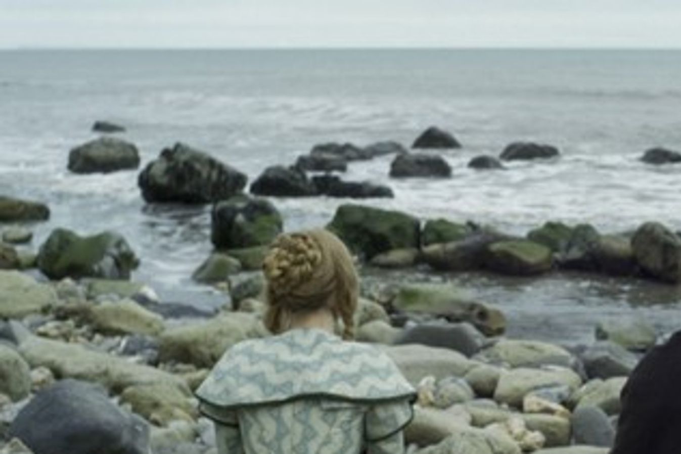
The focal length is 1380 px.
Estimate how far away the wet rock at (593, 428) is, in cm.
965.6
